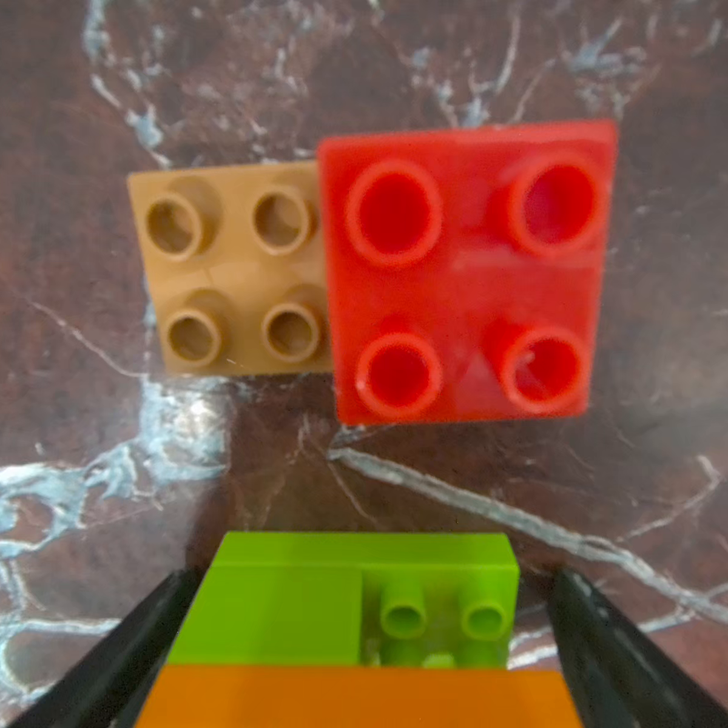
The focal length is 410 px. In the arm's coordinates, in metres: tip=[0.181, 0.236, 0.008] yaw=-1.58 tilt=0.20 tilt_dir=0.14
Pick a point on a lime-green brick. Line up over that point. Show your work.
Lime-green brick: pixel (289, 606)
Going straight down, the gripper lands at: (373, 590)
Gap right in the image: about -0.015 m
Gap up in the image: about 0.012 m (measured in the arm's xy plane; from this camera angle, the point appears below the landing spot)
Image right, in the arm's axes = (cos(yaw), sin(yaw)) = (cos(-1.58), sin(-1.58)) = (-0.009, -1.000)
Image up, in the arm's axes = (-sin(yaw), cos(yaw)) = (1.000, -0.009)
Move = gap right * image right + gap up * image up = -0.015 * (-0.009, -1.000) + 0.012 * (1.000, -0.009) = (0.012, 0.015) m
Target = tip + move = (0.181, 0.236) + (0.012, 0.015) = (0.193, 0.251) m
Distance to move = sqrt(0.012^2 + 0.015^2) = 0.019 m
Lined up to begin with (within 0.02 m)? 0.019 < 0.02, so yes
